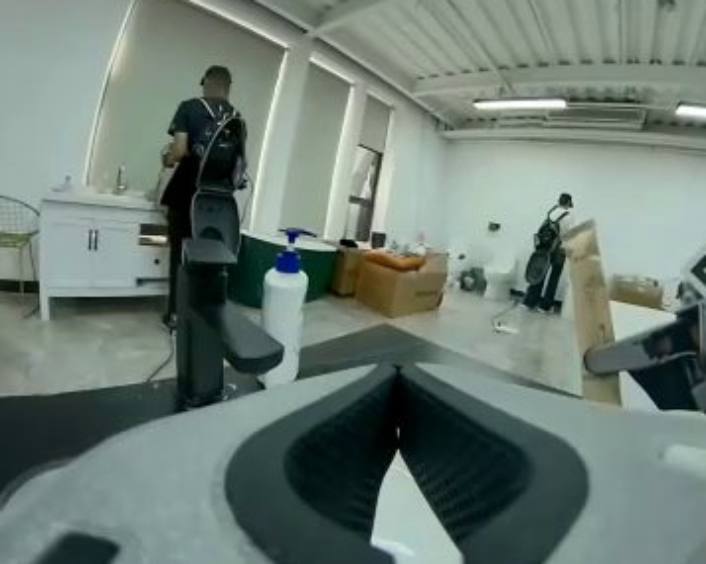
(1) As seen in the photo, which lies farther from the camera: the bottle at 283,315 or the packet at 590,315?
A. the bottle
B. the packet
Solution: A
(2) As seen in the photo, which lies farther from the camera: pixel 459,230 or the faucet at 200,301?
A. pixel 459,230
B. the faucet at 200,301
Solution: A
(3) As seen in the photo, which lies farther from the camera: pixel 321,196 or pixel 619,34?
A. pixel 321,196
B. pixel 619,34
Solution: A
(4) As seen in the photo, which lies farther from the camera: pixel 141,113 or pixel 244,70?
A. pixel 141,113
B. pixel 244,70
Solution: B
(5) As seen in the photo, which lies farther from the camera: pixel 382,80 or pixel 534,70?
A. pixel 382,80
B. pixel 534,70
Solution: A
